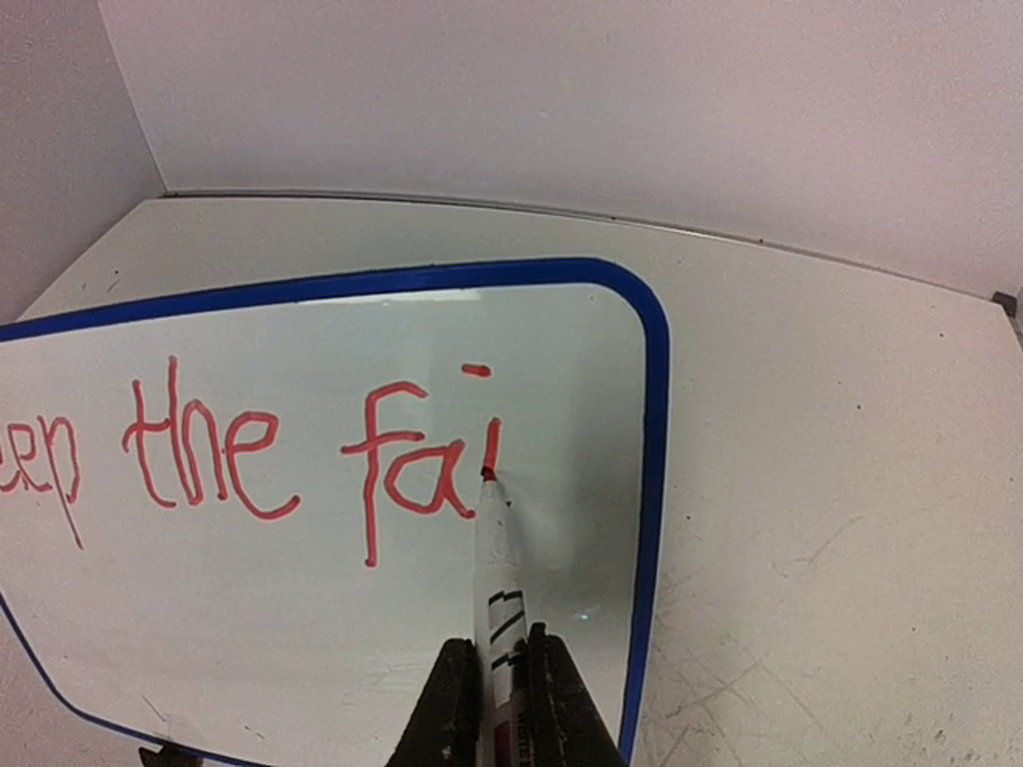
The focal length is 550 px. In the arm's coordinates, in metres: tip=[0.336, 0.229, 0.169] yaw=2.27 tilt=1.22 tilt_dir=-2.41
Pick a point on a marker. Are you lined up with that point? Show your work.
Marker: pixel (502, 627)
Where the gripper would land, going straight down: (511, 663)
Offset right in the picture ≈ -0.001 m
Offset up in the picture ≈ 0.005 m
Picture right, in the arm's axes = (cos(yaw), sin(yaw)) = (cos(2.27), sin(2.27)) = (-0.644, 0.765)
Picture up, in the arm's axes = (-sin(yaw), cos(yaw)) = (-0.765, -0.644)
Move = offset right × picture right + offset up × picture up = -0.001 × (-0.644, 0.765) + 0.005 × (-0.765, -0.644) = (-0.003, -0.004) m
New position = tip + move = (0.336, 0.229) + (-0.003, -0.004) = (0.333, 0.225) m
Distance to move = √((-0.003)² + (-0.004)²) = 0.005 m
Lined up (within 0.02 m)? 0.005 < 0.02, so yes
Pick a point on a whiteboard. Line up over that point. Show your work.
Whiteboard: pixel (240, 470)
Where the gripper would land, going straight down: (511, 663)
Offset right in the picture ≈ -0.077 m
Offset up in the picture ≈ 0.056 m
Picture right, in the arm's axes = (cos(yaw), sin(yaw)) = (cos(2.27), sin(2.27)) = (-0.644, 0.765)
Picture up, in the arm's axes = (-sin(yaw), cos(yaw)) = (-0.765, -0.644)
Move = offset right × picture right + offset up × picture up = -0.077 × (-0.644, 0.765) + 0.056 × (-0.765, -0.644) = (0.007, -0.095) m
New position = tip + move = (0.336, 0.229) + (0.007, -0.095) = (0.343, 0.134) m
Distance to move = √(0.007² + (-0.095)²) = 0.095 m
Lined up already (within 0.02 m)? 0.095 ≥ 0.02, so no
